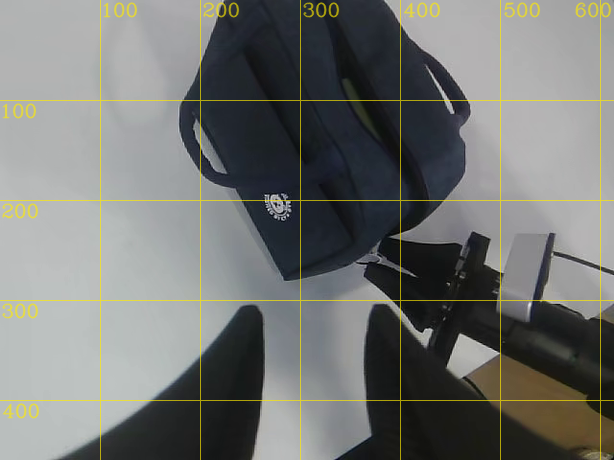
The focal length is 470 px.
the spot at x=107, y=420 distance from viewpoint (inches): 16.7
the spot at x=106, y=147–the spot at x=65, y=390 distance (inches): 9.1
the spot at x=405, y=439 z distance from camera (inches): 3.2
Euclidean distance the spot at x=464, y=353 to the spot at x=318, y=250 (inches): 10.4
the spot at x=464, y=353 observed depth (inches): 21.9
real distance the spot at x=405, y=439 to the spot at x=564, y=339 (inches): 12.3
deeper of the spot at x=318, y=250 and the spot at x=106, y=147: spot at x=106, y=147
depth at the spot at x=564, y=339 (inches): 13.4
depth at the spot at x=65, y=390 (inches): 16.6
